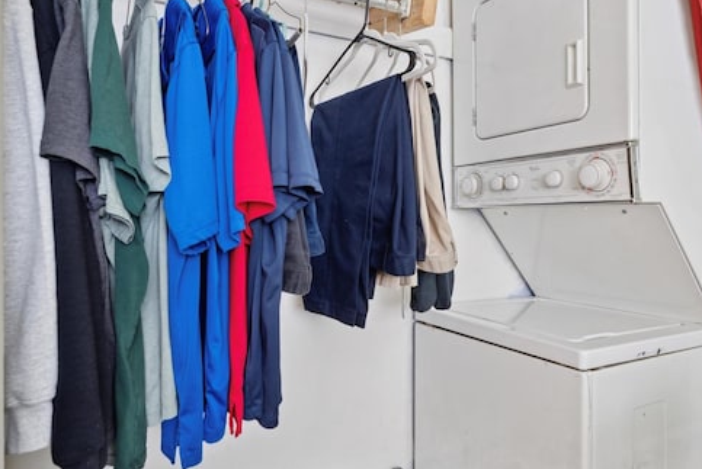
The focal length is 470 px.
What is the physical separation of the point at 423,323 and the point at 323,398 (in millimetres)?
487

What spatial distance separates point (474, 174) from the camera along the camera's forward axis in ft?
5.88

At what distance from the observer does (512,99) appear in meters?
1.59

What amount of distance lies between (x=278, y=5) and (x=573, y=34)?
0.97 m

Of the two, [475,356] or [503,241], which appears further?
[503,241]

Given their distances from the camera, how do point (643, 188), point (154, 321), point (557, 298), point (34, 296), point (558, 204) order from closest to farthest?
1. point (34, 296)
2. point (154, 321)
3. point (643, 188)
4. point (558, 204)
5. point (557, 298)

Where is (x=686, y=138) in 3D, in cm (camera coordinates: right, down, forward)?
(102, -29, 133)

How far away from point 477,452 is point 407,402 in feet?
1.46

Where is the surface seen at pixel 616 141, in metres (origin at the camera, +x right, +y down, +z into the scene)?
(0.75, -0.26, 1.25)

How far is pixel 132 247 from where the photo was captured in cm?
96

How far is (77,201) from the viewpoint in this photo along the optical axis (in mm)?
888

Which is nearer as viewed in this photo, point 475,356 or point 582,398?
point 582,398

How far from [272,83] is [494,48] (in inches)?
38.0

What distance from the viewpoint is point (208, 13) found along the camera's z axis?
1.12 m

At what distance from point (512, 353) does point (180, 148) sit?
1104 millimetres

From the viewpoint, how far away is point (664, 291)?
58.7 inches

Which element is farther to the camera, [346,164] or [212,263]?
[346,164]

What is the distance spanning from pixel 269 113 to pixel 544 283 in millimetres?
1434

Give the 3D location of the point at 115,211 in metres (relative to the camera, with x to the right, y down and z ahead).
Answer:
(-0.43, -0.04, 0.89)

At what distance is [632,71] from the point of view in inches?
47.5

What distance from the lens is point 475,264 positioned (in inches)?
78.6

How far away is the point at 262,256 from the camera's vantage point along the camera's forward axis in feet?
3.55

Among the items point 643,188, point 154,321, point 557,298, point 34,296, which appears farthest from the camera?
point 557,298
